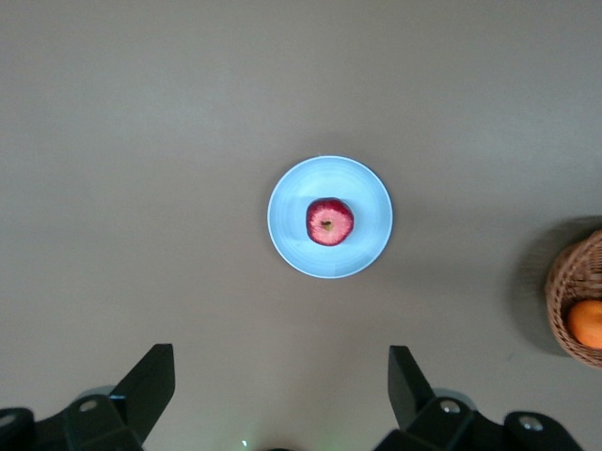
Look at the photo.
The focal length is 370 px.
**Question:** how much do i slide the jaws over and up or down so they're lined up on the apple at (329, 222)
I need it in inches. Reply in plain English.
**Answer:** Needs 1.8 in right and 1.6 in up to point at the apple at (329, 222).

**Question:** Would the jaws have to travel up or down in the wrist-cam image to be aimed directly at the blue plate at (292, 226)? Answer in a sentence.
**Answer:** Shift up, then it points at the blue plate at (292, 226).

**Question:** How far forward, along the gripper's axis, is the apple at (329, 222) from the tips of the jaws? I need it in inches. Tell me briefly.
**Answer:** About 14.5 in, forward only.

